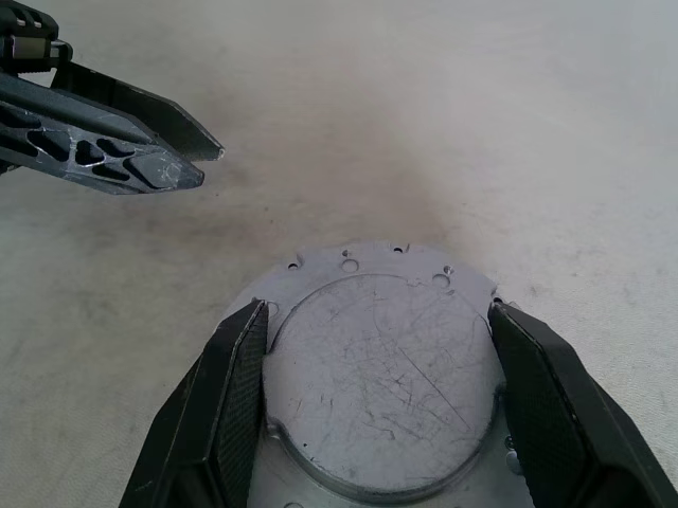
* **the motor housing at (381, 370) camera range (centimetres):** 9.3
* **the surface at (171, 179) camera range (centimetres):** 12.7
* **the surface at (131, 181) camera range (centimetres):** 12.6
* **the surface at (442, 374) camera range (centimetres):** 9.2
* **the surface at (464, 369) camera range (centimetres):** 9.3
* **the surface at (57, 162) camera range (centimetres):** 11.8
